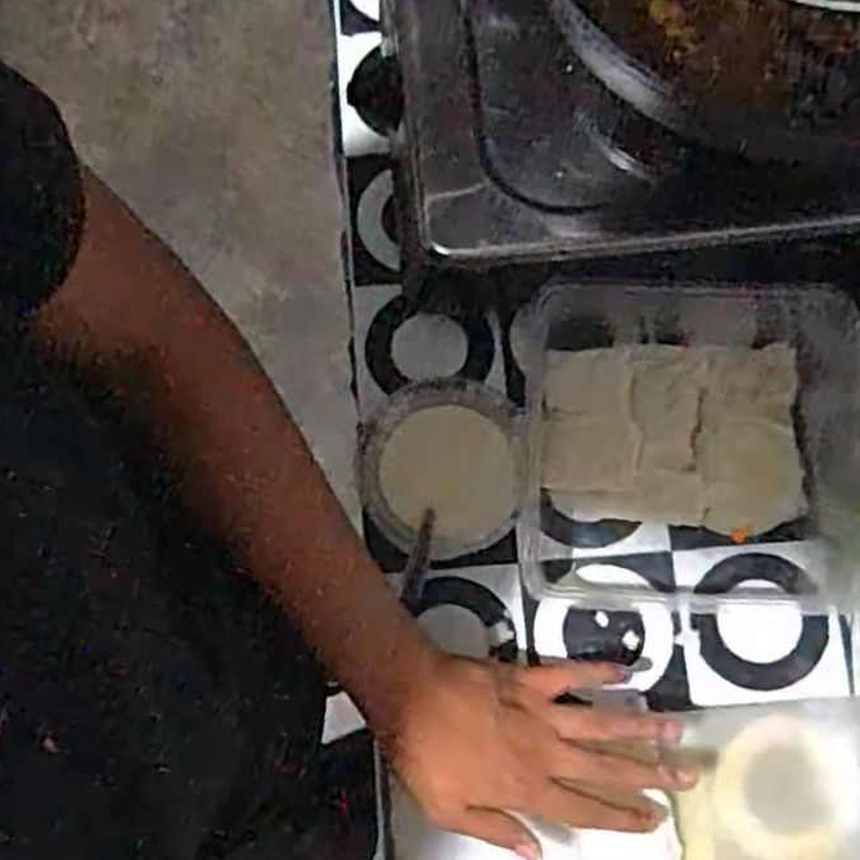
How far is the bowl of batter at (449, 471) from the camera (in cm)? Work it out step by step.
Edges: (439, 380), (439, 564)
Real size ~ 11.9 cm
Apparent size = 564 - 380 = 184 px
Focal length ~ 930 px
Depth = focal length * real size / apparent size = 930 * 11.9 / 184 = 60.1 cm
